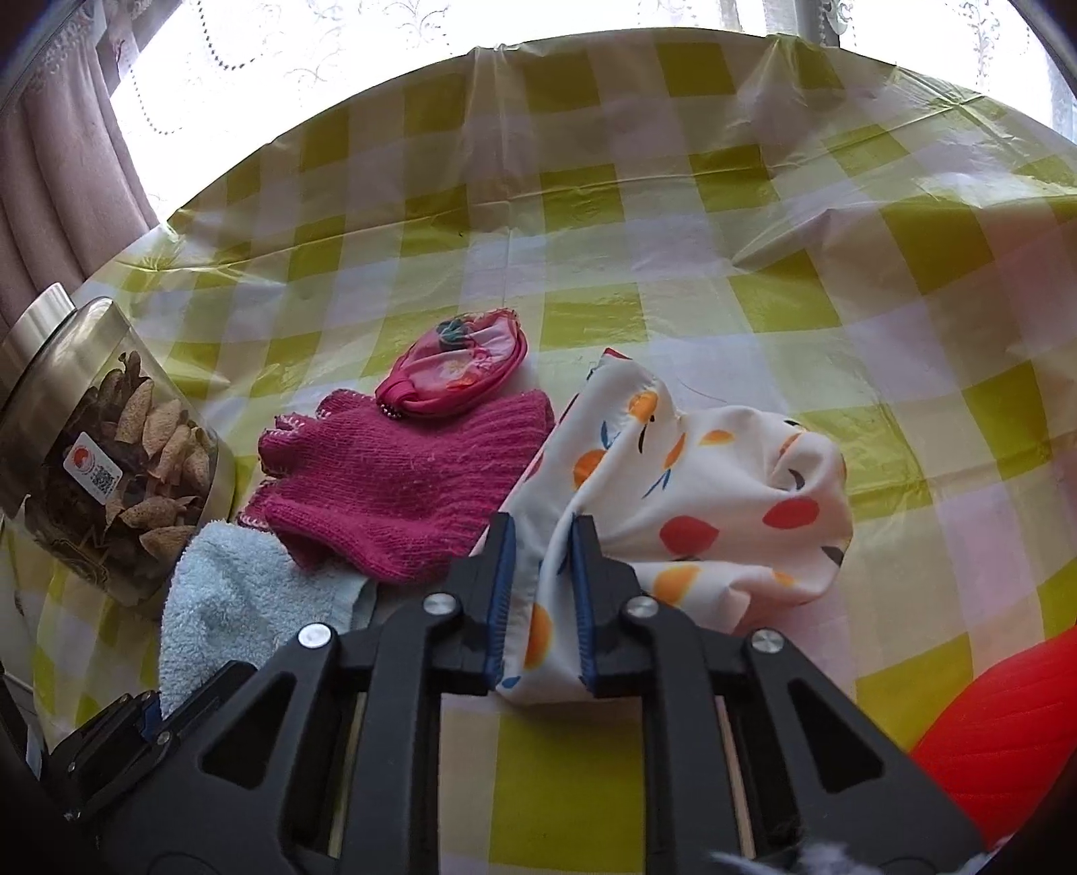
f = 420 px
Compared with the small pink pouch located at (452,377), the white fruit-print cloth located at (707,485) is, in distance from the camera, closer.
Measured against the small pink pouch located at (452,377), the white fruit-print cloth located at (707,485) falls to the right in the image.
